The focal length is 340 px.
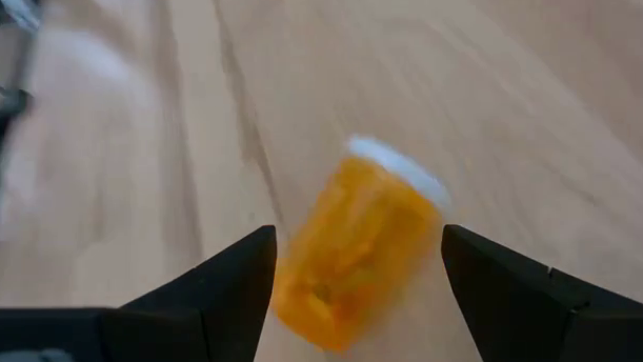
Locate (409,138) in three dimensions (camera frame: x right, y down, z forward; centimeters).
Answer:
(4.2, -2.0, 16.3)

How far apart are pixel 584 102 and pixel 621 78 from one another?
0.68 inches

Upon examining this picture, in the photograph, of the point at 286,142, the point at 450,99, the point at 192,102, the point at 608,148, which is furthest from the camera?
the point at 192,102

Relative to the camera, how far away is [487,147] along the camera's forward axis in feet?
0.481

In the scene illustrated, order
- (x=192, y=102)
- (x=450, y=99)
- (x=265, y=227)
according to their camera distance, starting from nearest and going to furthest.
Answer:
(x=265, y=227), (x=450, y=99), (x=192, y=102)

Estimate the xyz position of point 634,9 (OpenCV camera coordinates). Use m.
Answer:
(0.138, -0.076, 0.148)

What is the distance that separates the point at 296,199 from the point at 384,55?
0.095 metres

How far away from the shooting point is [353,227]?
116 mm

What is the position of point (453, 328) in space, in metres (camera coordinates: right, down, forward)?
(0.048, 0.054, 0.123)

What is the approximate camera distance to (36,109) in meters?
0.324

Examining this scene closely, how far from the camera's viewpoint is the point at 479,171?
0.471 ft

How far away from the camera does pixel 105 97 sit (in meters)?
0.286

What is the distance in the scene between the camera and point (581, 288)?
0.210 feet

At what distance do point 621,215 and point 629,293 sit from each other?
2.7 cm

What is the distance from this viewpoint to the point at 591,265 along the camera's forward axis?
0.378ft

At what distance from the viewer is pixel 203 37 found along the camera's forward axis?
0.882ft

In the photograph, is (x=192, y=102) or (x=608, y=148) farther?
(x=192, y=102)

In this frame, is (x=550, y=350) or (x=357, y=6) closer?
(x=550, y=350)

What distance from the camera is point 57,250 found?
0.737 feet

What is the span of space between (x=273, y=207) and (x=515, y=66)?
0.135 m

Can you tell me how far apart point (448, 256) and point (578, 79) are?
10.7 centimetres

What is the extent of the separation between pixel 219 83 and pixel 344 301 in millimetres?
177

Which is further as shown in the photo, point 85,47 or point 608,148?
point 85,47
